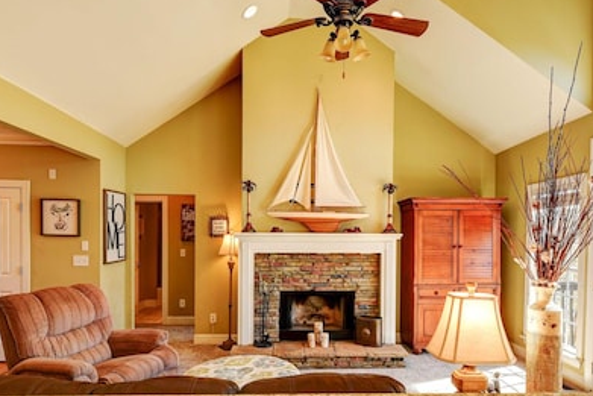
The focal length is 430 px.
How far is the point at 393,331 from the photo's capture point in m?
4.82

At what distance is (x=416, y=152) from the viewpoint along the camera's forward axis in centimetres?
565

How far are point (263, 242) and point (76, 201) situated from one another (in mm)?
2034

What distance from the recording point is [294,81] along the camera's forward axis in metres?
5.20

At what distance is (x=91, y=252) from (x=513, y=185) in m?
4.89

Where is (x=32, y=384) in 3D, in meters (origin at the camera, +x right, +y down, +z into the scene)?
(-1.03, 0.73, 1.64)

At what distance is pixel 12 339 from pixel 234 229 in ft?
9.78

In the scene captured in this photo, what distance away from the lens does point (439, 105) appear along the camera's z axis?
5.51 meters

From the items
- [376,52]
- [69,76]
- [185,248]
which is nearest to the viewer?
[69,76]

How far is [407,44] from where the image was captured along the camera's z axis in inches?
192

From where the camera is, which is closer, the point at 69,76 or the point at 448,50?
the point at 69,76

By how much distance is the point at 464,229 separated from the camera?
4.89m

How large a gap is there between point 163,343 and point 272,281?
162cm

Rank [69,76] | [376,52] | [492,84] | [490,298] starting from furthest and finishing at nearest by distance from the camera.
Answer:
[376,52] > [492,84] > [69,76] > [490,298]

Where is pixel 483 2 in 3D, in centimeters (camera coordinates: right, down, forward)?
(167, -172, 395)

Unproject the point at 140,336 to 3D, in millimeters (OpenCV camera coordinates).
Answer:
(-1322, 1183, 3586)

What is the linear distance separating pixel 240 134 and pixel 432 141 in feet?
8.30

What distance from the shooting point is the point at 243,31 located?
4.76 metres

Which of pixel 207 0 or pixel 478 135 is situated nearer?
pixel 207 0

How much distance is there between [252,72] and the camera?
5184 millimetres

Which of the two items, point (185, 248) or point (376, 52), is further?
point (185, 248)

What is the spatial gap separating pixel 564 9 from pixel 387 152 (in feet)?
7.00

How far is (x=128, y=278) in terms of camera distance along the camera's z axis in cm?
564
